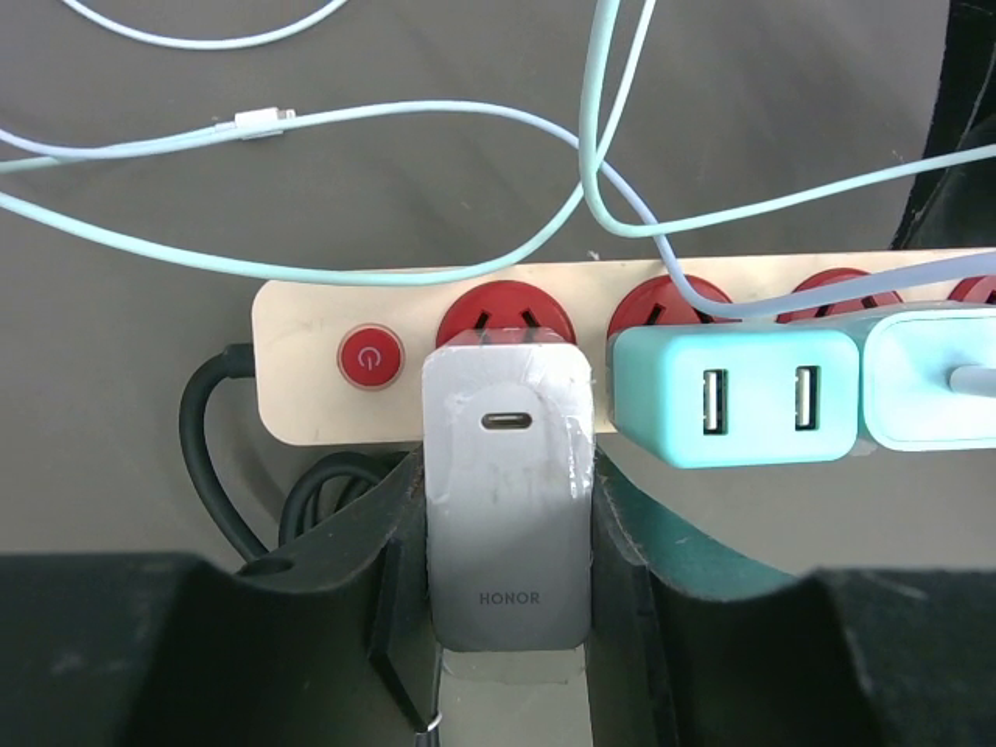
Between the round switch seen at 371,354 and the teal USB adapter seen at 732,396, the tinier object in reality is the round switch.
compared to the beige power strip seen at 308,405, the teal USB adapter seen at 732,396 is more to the right in this shot.
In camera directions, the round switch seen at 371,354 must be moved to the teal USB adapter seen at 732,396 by 8 centimetres to the right, 1 centimetre down and 4 centimetres back.
